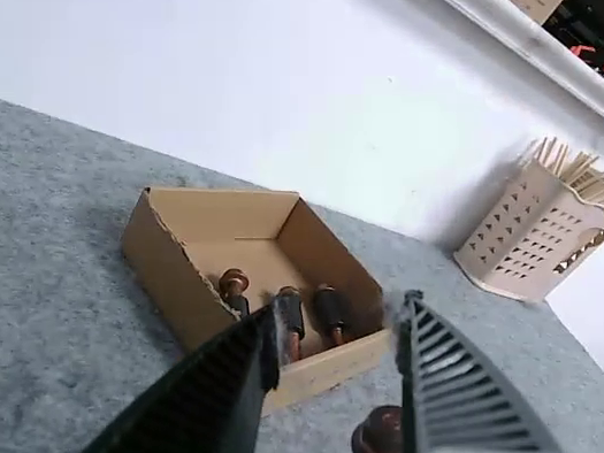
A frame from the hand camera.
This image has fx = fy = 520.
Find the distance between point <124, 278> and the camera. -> 13.2 in
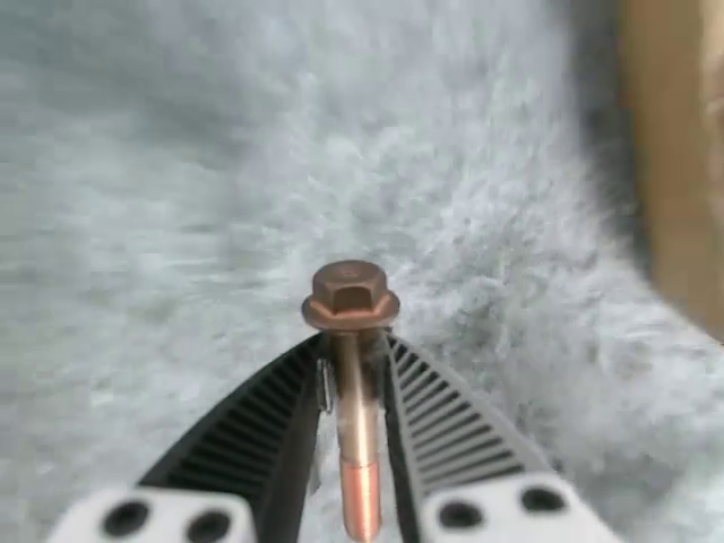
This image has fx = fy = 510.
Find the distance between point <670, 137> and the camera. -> 5.8 in
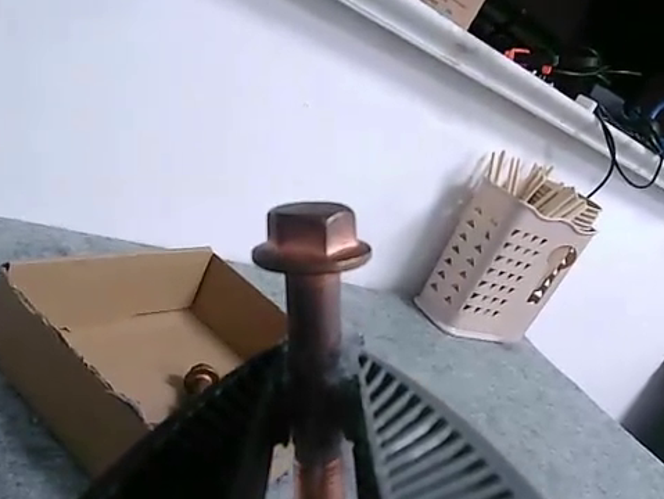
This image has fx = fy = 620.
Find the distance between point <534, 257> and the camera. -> 25.6 in
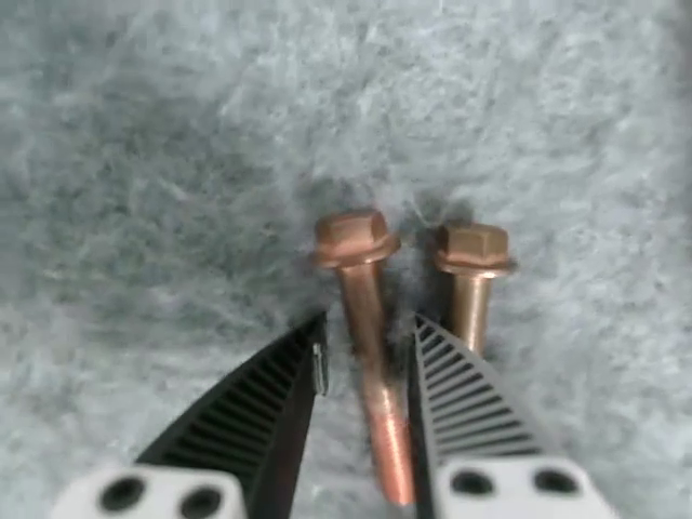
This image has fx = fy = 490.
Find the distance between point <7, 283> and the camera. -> 4.4 in
